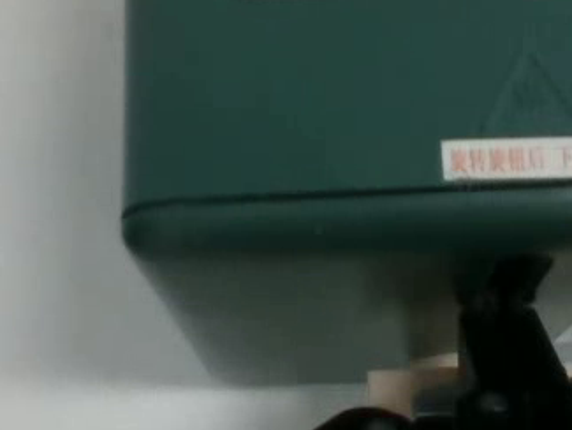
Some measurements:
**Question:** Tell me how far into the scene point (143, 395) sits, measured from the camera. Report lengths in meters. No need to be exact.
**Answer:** Depth: 0.31m.

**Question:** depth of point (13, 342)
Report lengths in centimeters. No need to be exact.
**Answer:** It's about 32cm away.

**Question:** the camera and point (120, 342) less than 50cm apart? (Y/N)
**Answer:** Y

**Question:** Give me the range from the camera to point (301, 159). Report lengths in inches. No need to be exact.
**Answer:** It's 6in away.

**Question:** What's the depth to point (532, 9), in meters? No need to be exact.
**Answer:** It's roughly 0.16m from the lens.

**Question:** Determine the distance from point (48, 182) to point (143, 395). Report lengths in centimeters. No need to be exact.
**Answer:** That's roughly 8cm.

